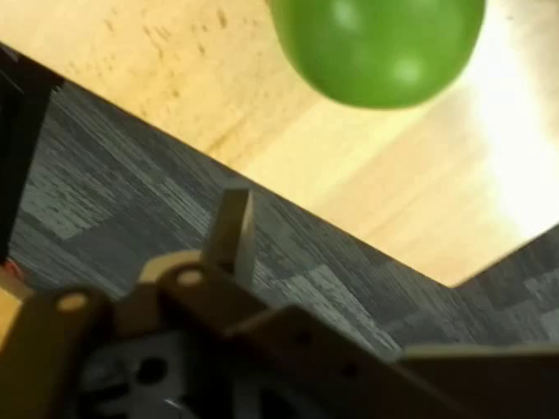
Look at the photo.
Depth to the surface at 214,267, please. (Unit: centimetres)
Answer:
11.8 centimetres
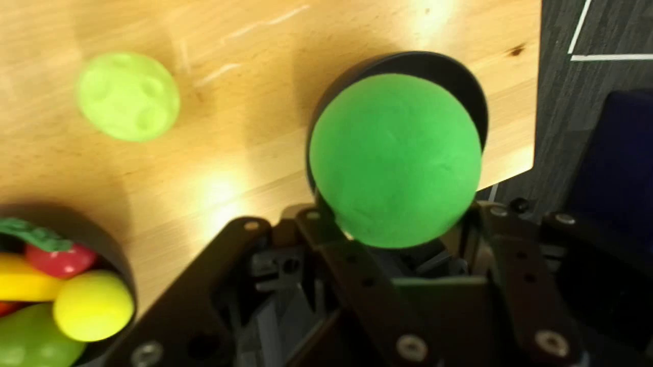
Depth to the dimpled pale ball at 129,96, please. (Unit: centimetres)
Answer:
24.6 centimetres
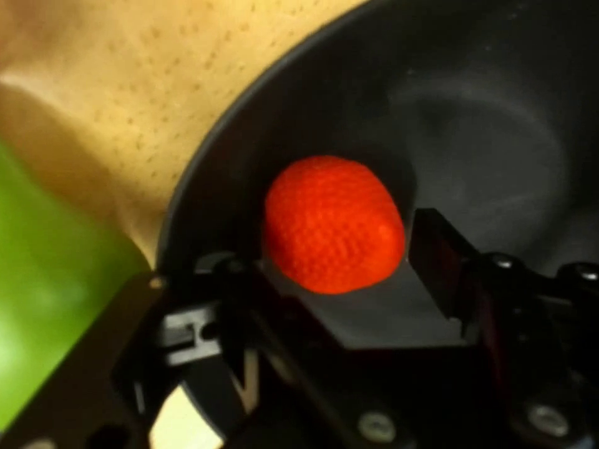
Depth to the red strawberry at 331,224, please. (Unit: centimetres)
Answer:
13.6 centimetres
